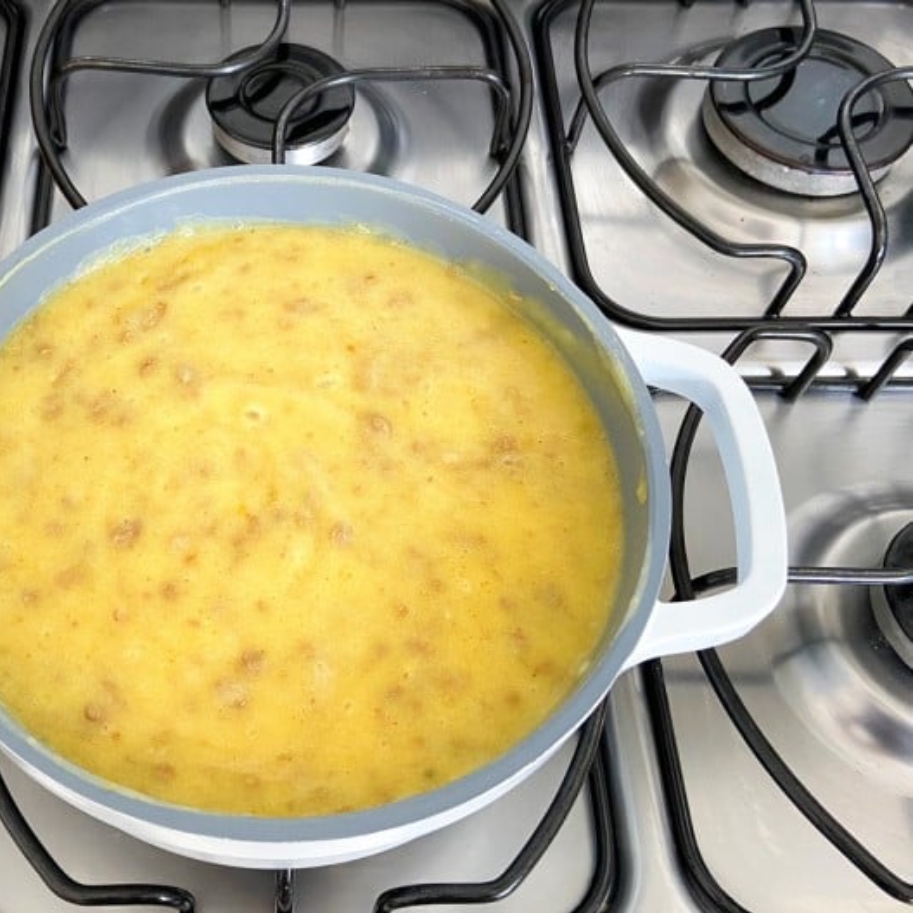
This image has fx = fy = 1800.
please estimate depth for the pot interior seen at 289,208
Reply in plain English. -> Looks like 654 mm.
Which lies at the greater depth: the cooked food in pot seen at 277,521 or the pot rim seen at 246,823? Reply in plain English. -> The cooked food in pot is further.
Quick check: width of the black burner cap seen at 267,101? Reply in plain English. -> It measures about 59 mm.
